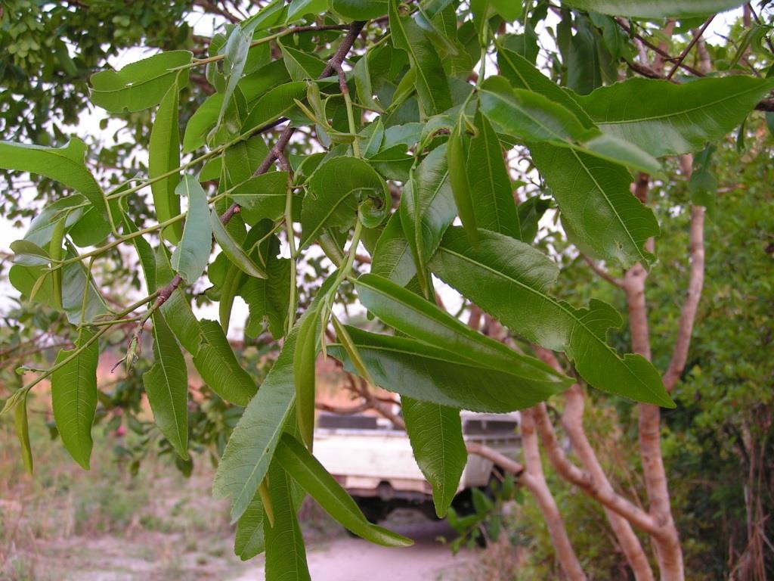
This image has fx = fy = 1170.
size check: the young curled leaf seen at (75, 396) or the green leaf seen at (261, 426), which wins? the green leaf
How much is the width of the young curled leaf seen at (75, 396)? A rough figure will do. approx. 3 cm
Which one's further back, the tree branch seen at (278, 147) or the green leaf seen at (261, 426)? the tree branch
